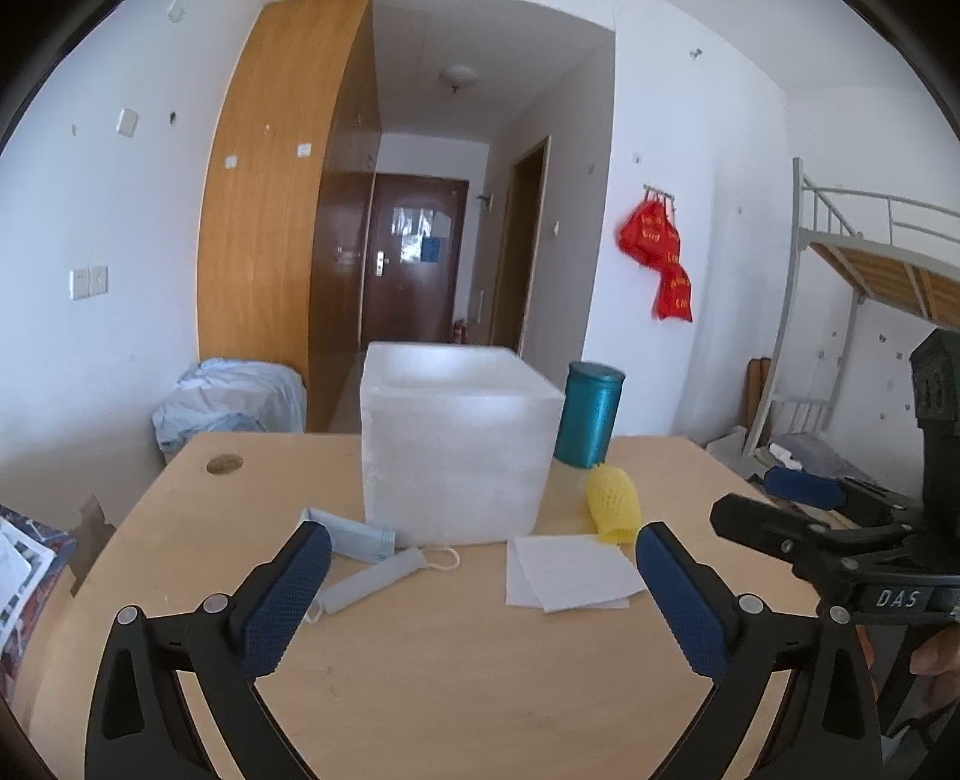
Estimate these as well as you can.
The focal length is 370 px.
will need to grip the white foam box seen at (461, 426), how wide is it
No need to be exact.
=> 17 centimeters, roughly.
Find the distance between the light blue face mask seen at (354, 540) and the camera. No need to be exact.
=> 31 centimeters.
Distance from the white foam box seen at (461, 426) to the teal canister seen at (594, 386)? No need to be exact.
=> That's roughly 26 centimeters.
